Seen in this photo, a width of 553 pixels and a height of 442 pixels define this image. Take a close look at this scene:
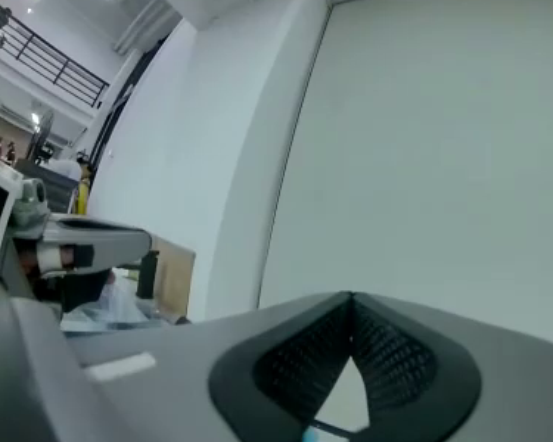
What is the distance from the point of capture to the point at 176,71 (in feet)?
5.26

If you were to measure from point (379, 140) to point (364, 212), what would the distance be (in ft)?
0.86

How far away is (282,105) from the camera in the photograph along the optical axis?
2.842 feet

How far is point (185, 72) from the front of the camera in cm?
144.8

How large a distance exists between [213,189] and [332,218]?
0.42 meters

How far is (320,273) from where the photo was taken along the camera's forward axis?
2.368 feet

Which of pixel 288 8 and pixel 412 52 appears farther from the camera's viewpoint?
pixel 288 8

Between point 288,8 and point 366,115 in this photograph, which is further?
point 288,8

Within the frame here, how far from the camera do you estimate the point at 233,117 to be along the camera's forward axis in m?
0.87

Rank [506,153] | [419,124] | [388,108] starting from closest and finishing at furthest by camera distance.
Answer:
1. [506,153]
2. [419,124]
3. [388,108]

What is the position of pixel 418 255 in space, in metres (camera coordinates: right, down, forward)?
(0.387, 0.111, 0.545)

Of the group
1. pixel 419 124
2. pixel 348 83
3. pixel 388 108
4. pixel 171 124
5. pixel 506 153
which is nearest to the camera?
pixel 506 153

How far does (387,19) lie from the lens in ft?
2.43

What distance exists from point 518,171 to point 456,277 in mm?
371

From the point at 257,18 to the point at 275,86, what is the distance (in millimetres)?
760

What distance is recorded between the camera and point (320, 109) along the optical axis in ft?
2.81

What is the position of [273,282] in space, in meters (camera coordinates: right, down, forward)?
(-0.015, 0.219, 0.825)

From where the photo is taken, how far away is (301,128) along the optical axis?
893 mm

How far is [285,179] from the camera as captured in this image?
88.9 centimetres

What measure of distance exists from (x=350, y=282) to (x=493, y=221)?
18.11 inches

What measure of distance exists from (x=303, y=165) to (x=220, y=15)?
5.906ft

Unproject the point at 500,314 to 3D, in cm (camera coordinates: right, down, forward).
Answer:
(54.8, 28.2, 38.1)
